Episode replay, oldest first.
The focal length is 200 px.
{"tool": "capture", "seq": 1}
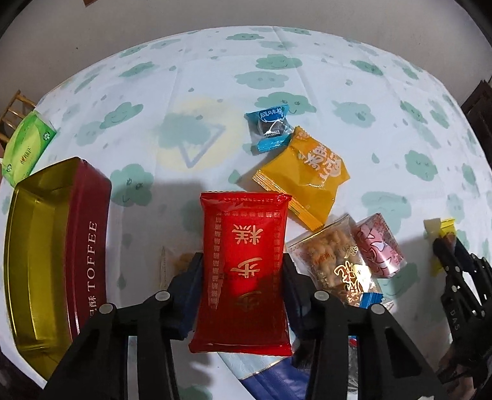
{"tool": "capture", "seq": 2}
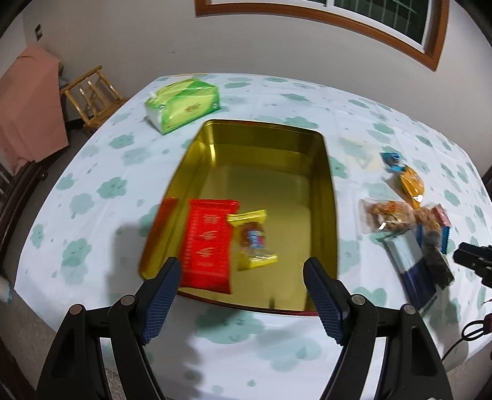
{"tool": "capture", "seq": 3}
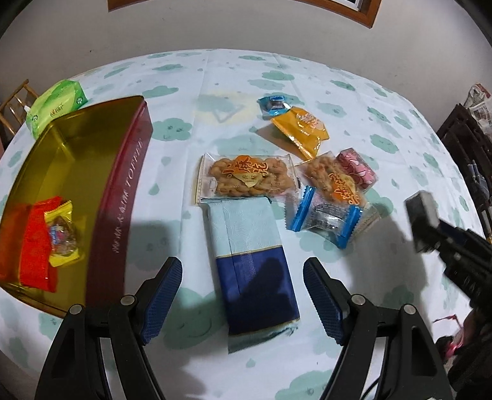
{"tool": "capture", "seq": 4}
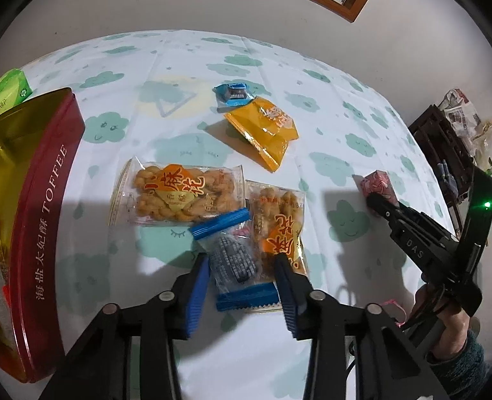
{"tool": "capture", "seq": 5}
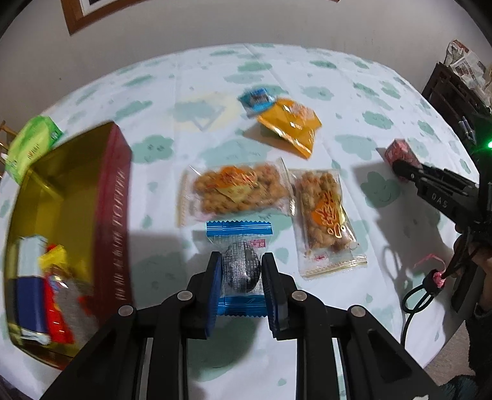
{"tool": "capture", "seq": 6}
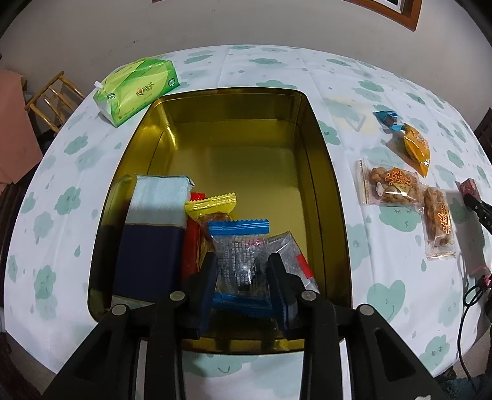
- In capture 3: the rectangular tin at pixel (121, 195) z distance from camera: 5.7 in.
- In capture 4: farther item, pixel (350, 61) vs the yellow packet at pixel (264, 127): Pixel (350, 61).
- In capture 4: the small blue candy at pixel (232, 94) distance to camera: 7.6 in.
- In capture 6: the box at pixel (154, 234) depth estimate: 5.4 in.
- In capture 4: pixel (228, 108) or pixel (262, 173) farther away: Pixel (228, 108).
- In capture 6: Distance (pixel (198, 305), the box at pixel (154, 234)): 3.4 in.
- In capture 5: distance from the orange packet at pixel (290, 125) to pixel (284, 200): 3.4 in.
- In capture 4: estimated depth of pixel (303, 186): 7.3 in.
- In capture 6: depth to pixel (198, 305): 2.7 in.
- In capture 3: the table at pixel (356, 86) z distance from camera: 16.0 in.
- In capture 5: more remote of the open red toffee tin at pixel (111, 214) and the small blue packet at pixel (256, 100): The small blue packet.
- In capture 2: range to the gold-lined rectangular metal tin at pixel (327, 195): 8.6 in.
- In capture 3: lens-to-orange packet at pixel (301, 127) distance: 8.5 in.
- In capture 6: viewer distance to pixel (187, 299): 2.8 in.
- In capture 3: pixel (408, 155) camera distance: 11.1 in.
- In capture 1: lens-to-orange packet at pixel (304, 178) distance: 5.6 in.
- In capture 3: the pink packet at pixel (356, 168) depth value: 7.4 in.
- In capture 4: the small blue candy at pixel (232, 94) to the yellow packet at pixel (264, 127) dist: 2.5 in.
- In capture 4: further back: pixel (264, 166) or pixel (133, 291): Pixel (264, 166).
